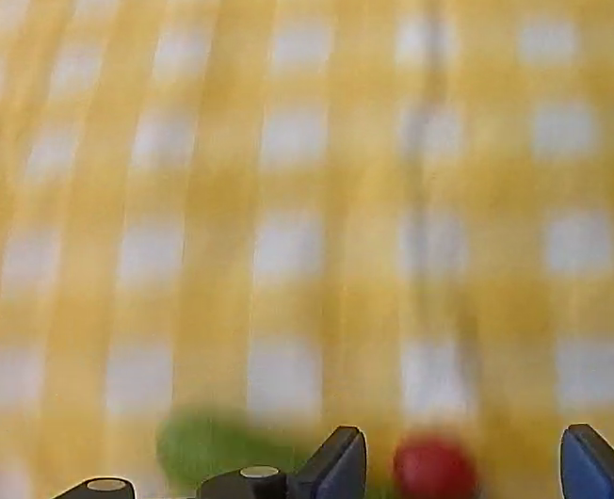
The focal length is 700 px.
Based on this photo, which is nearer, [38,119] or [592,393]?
[592,393]

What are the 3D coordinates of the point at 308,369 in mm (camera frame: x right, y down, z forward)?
(0, 46, 272)

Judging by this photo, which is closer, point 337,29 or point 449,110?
point 449,110

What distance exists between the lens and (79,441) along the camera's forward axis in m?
0.275

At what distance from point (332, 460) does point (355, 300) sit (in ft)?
0.531

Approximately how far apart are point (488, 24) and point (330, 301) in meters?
0.162

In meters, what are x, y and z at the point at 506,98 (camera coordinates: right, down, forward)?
(0.090, -0.071, 0.311)

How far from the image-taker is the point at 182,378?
27.9cm

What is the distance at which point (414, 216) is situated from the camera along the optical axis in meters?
0.292

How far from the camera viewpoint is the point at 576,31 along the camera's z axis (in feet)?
1.058

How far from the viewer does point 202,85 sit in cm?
33.9

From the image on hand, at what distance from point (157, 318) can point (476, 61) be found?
0.617ft

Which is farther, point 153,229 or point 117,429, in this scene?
point 153,229

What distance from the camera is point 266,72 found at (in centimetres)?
33.6

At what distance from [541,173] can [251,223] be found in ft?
0.416

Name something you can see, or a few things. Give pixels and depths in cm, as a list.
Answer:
- small red tomato (434,473): 23.0 cm

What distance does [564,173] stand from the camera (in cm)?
29.1

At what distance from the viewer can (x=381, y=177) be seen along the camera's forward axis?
0.302 metres
